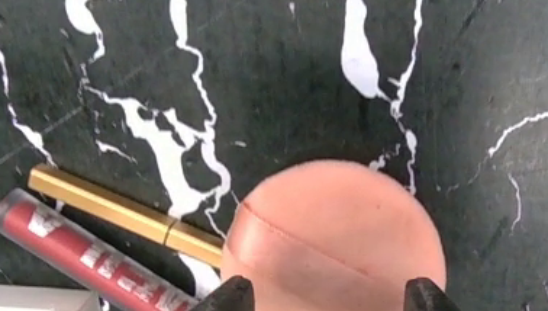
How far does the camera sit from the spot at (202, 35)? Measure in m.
0.161
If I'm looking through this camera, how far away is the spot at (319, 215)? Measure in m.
0.157
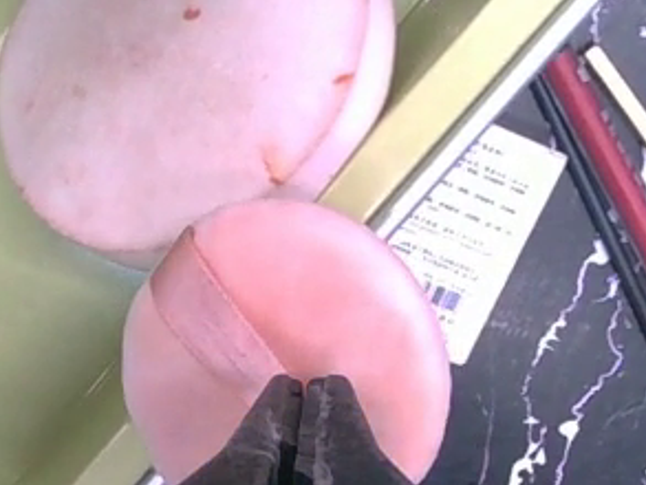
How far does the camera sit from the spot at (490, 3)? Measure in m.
0.174
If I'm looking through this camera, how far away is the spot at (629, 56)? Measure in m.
0.313
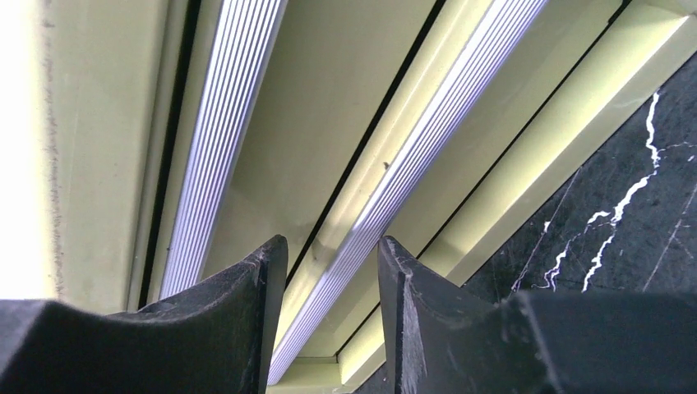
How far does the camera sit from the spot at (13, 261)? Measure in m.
0.107
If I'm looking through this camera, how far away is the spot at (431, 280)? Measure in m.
0.094
